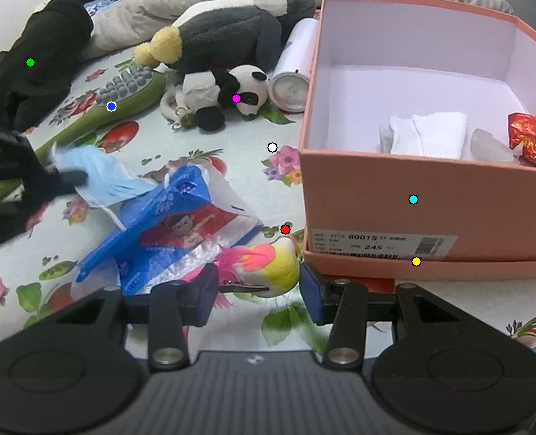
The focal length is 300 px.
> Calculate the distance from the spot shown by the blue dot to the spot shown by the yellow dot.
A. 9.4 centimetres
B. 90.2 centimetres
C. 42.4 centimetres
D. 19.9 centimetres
C.
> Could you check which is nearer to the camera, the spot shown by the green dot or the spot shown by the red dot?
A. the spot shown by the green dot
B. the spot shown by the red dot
B.
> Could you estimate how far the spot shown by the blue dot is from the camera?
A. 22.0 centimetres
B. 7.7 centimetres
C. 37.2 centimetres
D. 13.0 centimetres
C.
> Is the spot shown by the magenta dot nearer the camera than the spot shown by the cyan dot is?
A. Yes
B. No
B.
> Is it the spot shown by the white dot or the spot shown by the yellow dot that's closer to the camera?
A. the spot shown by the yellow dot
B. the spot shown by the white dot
A.
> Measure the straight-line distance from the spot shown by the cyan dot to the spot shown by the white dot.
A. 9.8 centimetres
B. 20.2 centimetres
B.
